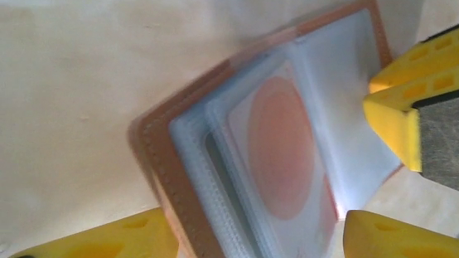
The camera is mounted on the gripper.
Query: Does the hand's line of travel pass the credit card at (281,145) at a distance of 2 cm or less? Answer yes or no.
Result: Yes
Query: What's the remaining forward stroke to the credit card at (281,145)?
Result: 4.0 cm
